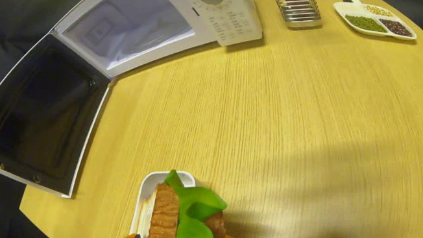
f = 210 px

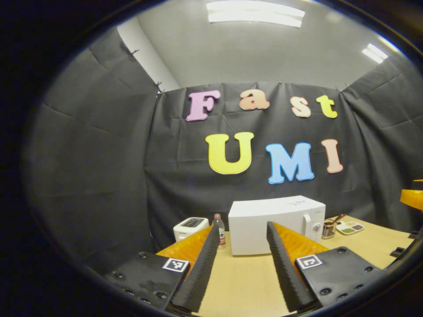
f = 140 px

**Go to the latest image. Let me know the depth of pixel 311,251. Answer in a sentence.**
Along the camera's viewing axis, pixel 311,251 is 58 mm out.

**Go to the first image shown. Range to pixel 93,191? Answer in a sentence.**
Seen from the camera, pixel 93,191 lies at a depth of 314 mm.

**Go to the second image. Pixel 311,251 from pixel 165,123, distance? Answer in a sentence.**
The direct distance between pixel 311,251 and pixel 165,123 works out to 1254 mm.

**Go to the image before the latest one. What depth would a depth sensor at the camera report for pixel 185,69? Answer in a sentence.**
The z-distance from the camera to pixel 185,69 is 413 mm.

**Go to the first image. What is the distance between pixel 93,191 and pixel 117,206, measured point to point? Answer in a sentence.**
As the crow flies, pixel 93,191 to pixel 117,206 is 83 mm.

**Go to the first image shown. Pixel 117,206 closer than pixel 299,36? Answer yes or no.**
yes

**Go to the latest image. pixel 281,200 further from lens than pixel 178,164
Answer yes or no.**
no

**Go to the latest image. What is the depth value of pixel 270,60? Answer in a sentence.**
Pixel 270,60 appears at a camera distance of 1609 mm.

